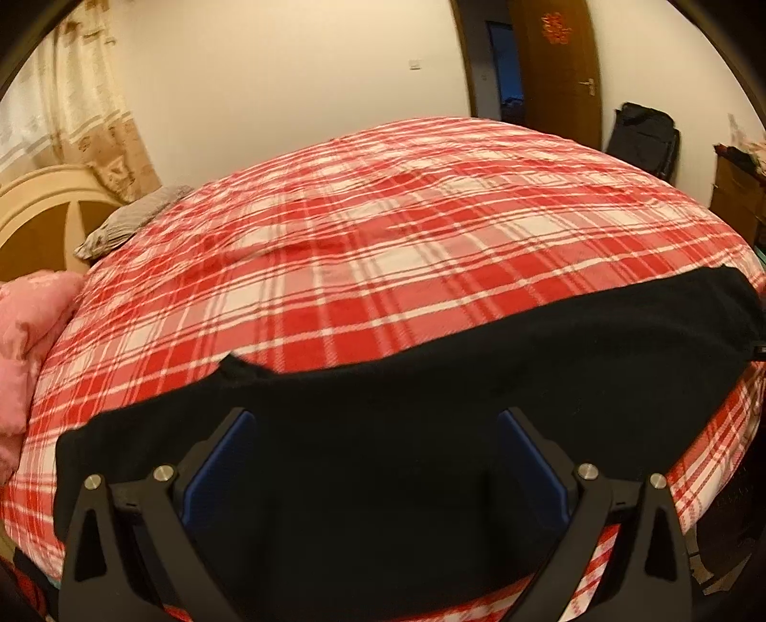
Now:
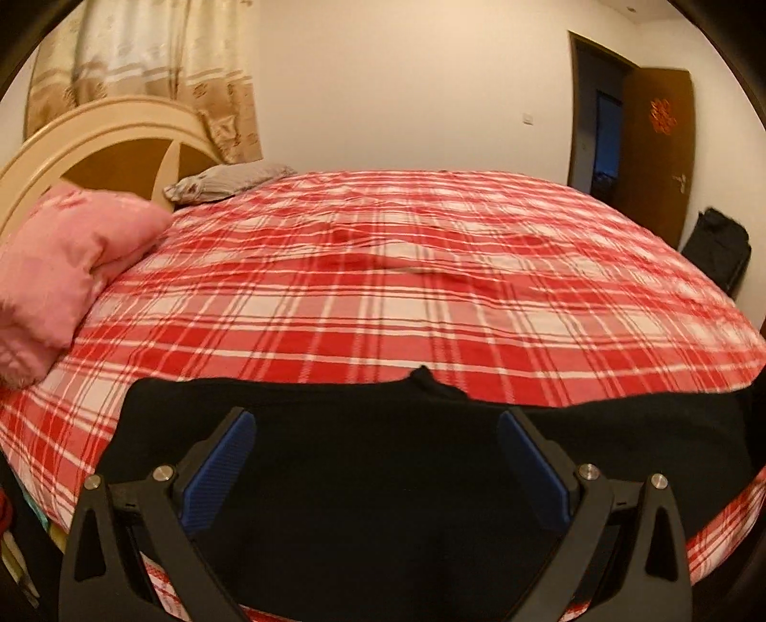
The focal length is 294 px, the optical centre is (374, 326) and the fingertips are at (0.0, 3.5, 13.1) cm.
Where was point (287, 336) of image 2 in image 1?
[151, 358]
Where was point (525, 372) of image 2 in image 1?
[357, 325]
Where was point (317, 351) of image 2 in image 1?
[169, 365]
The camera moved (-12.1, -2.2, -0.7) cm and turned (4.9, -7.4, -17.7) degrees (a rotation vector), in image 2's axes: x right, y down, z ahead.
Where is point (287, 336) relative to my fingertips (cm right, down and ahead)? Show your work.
Same point in image 1: (151, 358)
Lens distortion: too large to triangulate
Depth by eye: about 28.2 cm
Right of the camera: about -8.6 cm
Down from the camera: about 0.9 cm
Offset = (right, down, depth) - fingertips = (-8.6, 0.9, 28.2) - (0.0, 3.5, 13.1) = (-8.6, -2.6, 15.1) cm
Between the fingers? no
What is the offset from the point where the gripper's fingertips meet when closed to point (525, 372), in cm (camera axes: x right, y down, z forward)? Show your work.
Same point in image 1: (357, 325)
Lens distortion: too large to triangulate
Depth by eye: about 23.4 cm
Right of the camera: about 13.5 cm
Down from the camera: about 4.1 cm
Offset = (right, down, depth) - fingertips = (13.5, 4.1, 23.4) - (0.0, 3.5, 13.1) = (13.5, 0.6, 10.3) cm
Between the fingers? no
